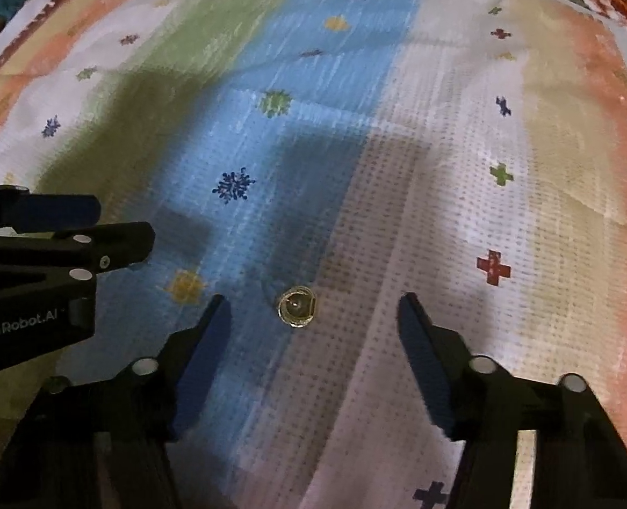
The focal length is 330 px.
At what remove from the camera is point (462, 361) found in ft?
0.261

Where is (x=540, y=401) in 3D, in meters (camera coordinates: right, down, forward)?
(0.058, 0.040, 0.065)

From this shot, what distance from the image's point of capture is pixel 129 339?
0.143 m

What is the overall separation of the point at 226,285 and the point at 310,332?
0.147ft

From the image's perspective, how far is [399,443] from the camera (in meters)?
0.124

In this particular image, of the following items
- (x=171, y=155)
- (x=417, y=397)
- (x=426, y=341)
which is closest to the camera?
(x=426, y=341)

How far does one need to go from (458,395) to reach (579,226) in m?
0.158

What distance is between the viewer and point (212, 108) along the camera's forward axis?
0.188 metres

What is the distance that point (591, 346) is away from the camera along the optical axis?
0.428ft

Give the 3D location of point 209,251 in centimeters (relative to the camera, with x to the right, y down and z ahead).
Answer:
(-5.2, -0.1, 15.9)

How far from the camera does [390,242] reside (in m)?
0.155

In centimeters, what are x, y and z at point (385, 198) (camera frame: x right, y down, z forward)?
(3.6, -2.8, 16.3)

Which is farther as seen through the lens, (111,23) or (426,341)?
(111,23)

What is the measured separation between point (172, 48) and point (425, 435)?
0.312m

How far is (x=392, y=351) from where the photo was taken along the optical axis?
0.138 meters

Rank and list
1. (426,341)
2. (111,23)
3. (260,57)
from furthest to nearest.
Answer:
(111,23) → (260,57) → (426,341)

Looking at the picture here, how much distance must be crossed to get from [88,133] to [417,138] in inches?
8.84

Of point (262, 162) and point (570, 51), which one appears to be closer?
point (262, 162)

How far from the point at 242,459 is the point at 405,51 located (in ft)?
0.869

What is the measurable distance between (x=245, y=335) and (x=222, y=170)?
90mm

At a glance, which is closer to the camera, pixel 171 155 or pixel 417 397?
pixel 417 397

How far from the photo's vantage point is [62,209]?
12.4cm

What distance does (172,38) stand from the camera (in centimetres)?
22.0
